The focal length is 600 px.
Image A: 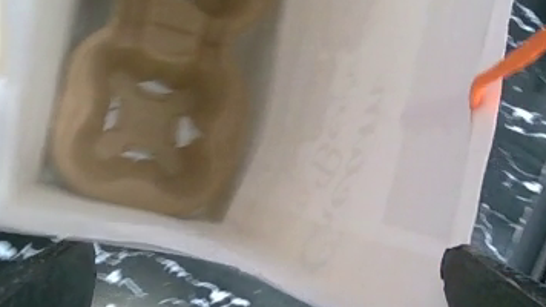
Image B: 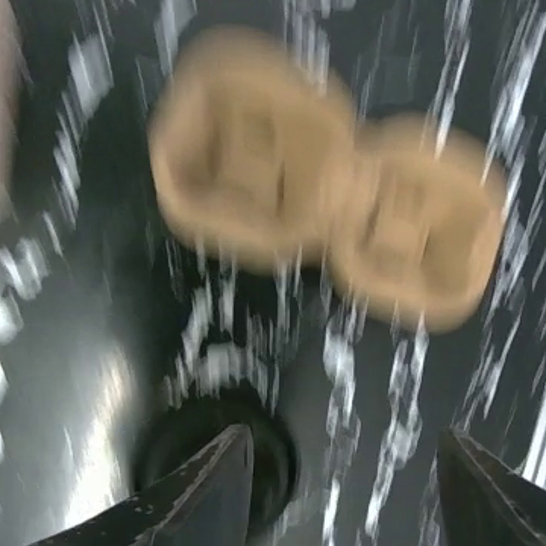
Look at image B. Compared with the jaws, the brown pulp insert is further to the right in the image.
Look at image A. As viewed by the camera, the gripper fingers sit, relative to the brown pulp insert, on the right.
